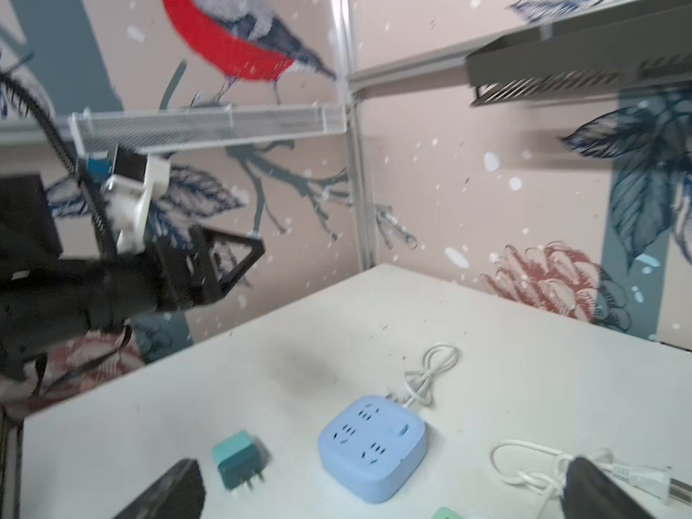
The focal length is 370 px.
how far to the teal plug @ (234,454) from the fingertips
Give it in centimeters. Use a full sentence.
The distance separating the teal plug @ (234,454) from the fingertips is 35.8 centimeters.
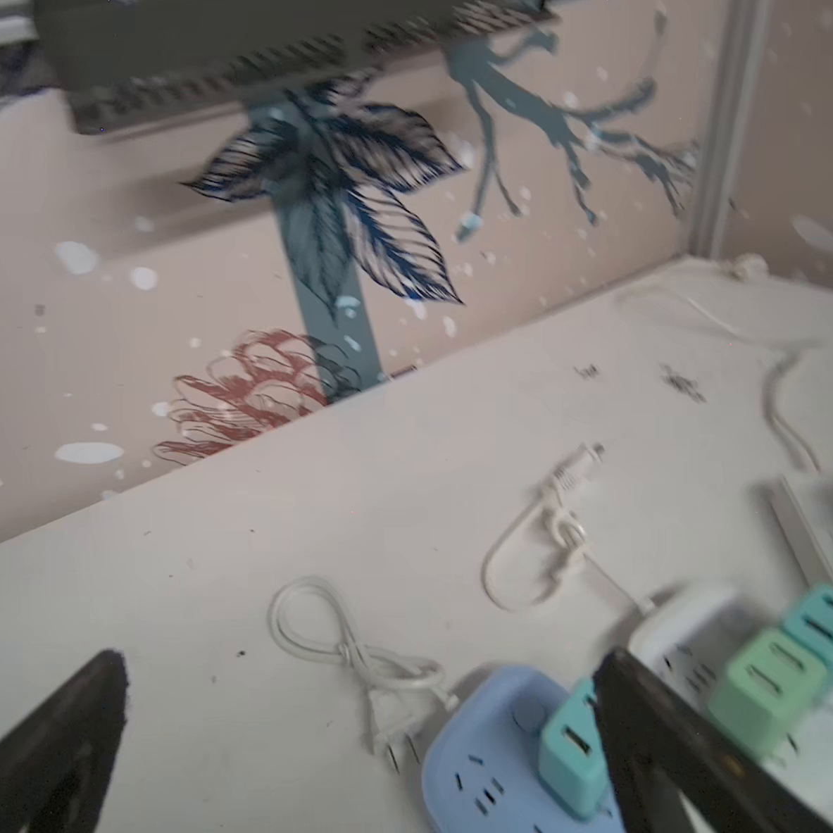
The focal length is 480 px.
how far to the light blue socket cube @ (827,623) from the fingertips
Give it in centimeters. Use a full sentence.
The distance separating the light blue socket cube @ (827,623) from the fingertips is 27.0 centimeters.
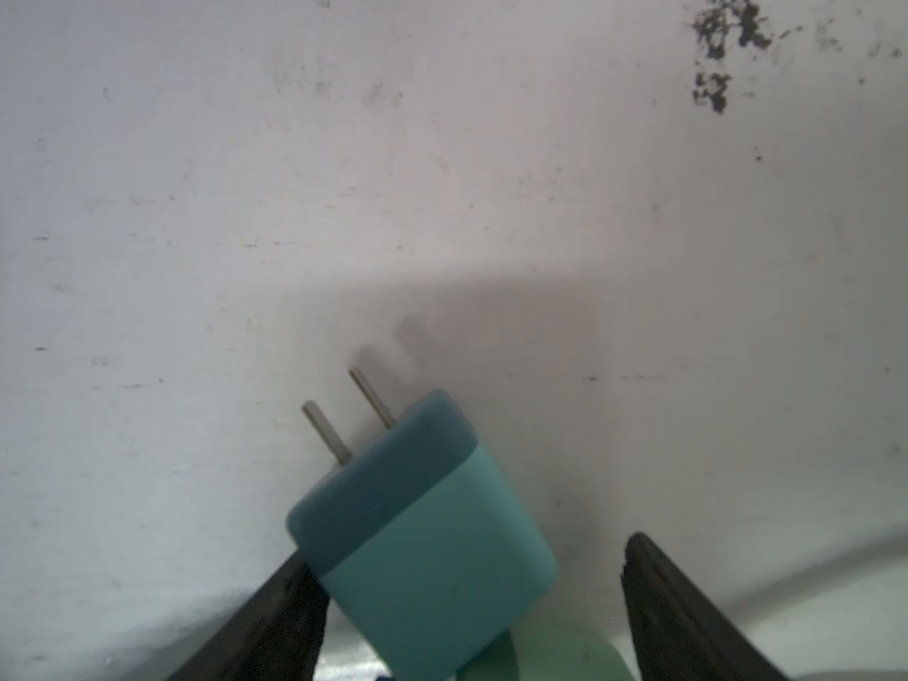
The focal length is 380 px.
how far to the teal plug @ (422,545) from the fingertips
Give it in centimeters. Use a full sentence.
The distance separating the teal plug @ (422,545) from the fingertips is 2.5 centimeters.
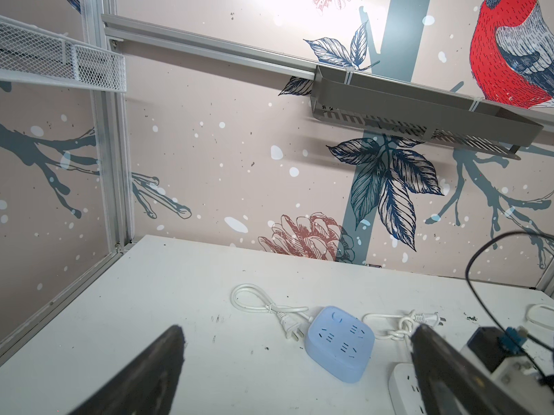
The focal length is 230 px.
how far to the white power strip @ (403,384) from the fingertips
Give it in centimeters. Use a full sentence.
The distance separating the white power strip @ (403,384) from the fingertips is 33.2 centimeters.
